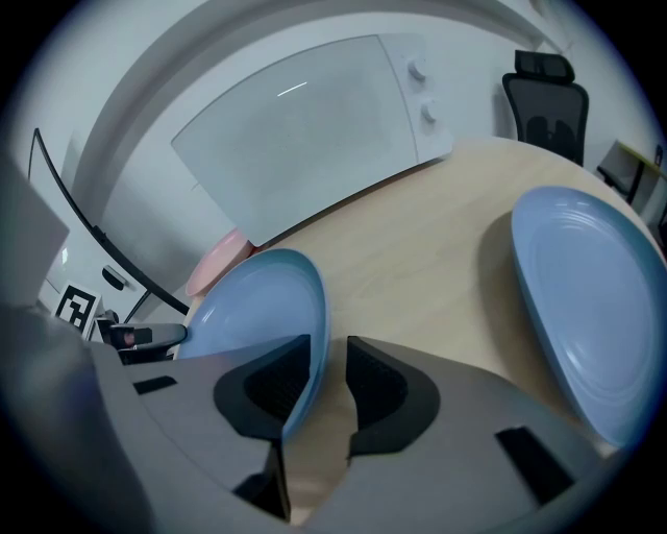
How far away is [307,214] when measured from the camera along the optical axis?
0.869 ft

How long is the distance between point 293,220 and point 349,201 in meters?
0.107

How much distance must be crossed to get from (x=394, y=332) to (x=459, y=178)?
25.9cm

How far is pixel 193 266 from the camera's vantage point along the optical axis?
0.703 meters

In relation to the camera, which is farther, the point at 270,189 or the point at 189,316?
the point at 189,316

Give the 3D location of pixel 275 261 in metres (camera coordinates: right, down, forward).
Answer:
(-0.073, -0.001, 0.200)

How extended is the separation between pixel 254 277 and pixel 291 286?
0.230 ft

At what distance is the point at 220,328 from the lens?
0.587ft

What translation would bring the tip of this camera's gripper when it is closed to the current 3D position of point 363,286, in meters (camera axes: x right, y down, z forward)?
(0.039, -0.029, 0.050)

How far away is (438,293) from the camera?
4.66 inches

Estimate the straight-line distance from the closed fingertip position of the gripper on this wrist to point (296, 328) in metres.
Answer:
0.051

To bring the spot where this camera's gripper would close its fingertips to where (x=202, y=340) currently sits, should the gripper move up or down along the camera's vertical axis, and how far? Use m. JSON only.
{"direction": "down", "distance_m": 0.057}

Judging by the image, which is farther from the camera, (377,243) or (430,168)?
(430,168)

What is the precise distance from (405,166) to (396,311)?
0.255 meters

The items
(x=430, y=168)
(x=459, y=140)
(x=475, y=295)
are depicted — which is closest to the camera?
(x=475, y=295)

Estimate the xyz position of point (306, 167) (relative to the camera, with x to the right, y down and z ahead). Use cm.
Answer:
(-3.7, -14.4, 21.6)

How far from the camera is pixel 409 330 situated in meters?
0.112

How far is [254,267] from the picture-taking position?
213mm

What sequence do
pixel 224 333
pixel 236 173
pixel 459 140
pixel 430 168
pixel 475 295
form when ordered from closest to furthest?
pixel 475 295, pixel 224 333, pixel 236 173, pixel 430 168, pixel 459 140

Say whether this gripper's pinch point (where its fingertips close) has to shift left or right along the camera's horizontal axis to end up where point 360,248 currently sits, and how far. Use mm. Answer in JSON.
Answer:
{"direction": "right", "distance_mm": 42}

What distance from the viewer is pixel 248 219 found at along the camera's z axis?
0.246m

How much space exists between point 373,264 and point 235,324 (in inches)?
7.37

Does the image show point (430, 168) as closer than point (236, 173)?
No

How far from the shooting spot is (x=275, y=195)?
232 millimetres

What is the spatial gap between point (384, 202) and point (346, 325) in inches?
7.54

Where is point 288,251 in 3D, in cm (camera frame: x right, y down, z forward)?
(-5.3, -1.3, 18.7)

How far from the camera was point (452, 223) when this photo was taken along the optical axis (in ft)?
0.504
